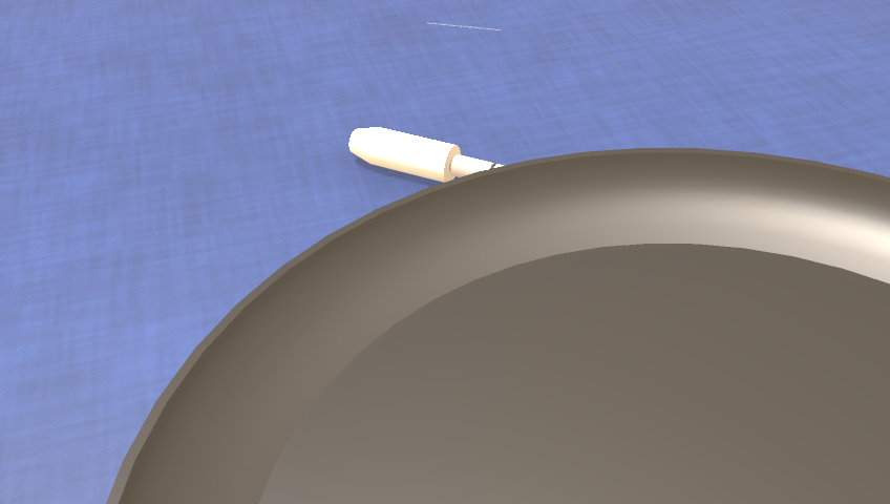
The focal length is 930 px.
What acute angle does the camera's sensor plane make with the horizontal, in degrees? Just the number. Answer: 51
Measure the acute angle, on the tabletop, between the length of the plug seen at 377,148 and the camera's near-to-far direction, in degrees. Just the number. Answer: 63
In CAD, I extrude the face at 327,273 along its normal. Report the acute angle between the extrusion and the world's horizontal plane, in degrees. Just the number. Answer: 46
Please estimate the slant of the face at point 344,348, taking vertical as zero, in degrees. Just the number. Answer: 69
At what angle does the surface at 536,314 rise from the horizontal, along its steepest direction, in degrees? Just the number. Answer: 0
